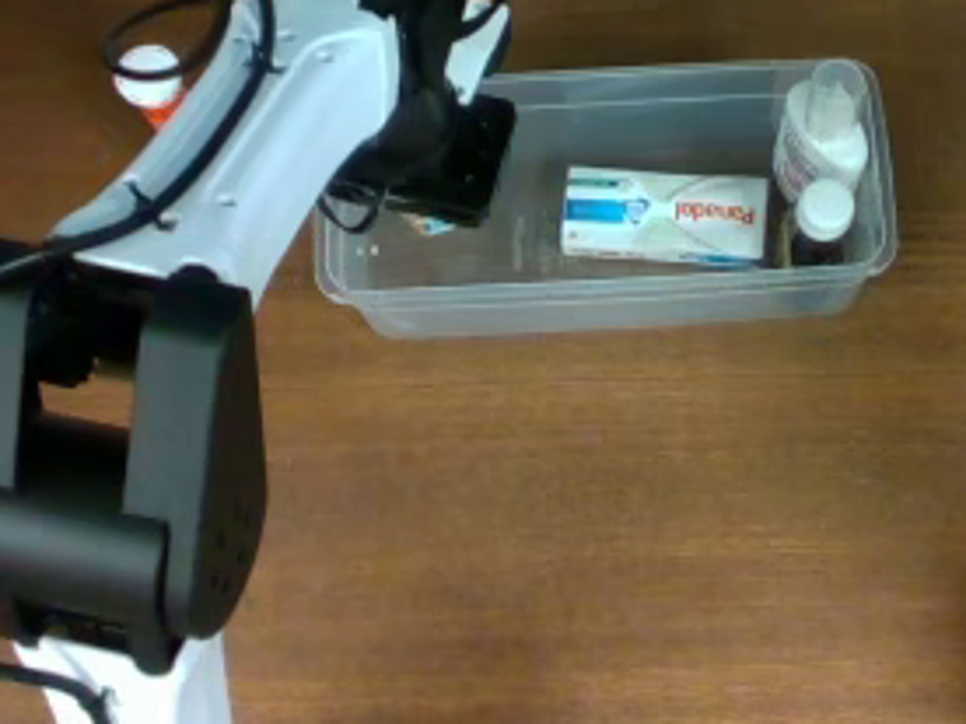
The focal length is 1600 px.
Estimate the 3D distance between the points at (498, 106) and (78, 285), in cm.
35.0
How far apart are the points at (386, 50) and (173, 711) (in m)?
0.258
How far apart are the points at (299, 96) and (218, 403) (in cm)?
14.1
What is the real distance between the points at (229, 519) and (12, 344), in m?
0.088
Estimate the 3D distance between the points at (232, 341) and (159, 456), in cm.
4.3
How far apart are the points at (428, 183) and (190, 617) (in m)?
0.350
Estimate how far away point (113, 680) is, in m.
0.544
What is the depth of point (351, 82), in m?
0.618
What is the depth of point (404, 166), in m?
0.793
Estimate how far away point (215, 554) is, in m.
0.509
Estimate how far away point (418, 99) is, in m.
0.735
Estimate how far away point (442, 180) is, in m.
0.823
